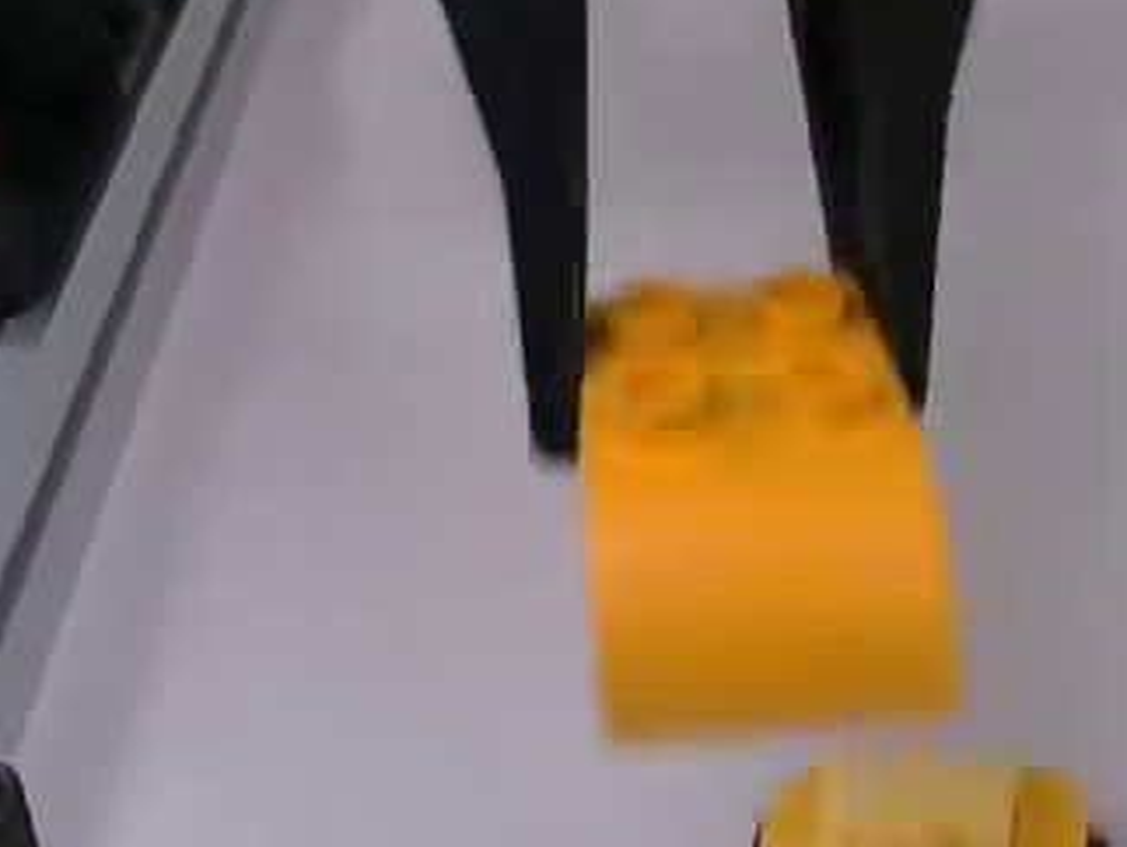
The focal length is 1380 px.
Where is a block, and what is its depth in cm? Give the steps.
Position in the image: (761, 512)
Endpoints: (585, 518), (933, 487)
Apparent size = sqrt((933 - 585)^2 + (518 - 487)^2) = 349 px
True size: about 3.1 cm
Depth = focal length * true size / apparent size = 1380 * 3.1 / 349 = 12.3 cm
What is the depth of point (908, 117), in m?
0.14
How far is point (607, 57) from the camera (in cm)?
42.9
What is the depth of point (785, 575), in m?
0.12
